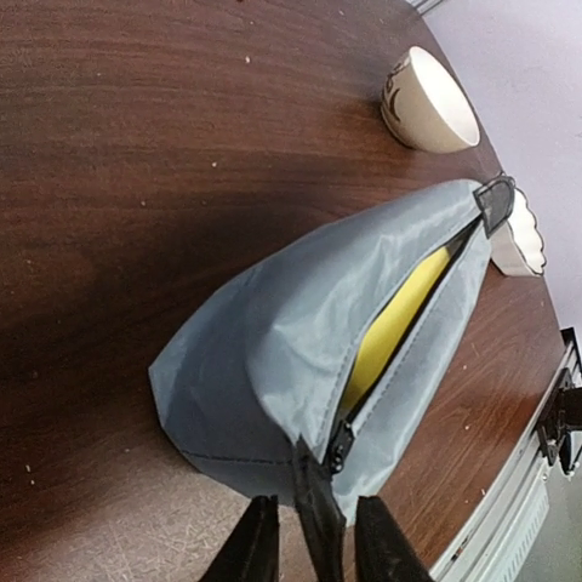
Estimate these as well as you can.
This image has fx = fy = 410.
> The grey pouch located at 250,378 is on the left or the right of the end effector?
left
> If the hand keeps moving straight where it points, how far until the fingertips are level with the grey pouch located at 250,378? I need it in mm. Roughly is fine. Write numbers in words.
twenty-five millimetres
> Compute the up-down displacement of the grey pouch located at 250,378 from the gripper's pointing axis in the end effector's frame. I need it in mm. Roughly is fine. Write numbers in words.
up: twenty-five millimetres
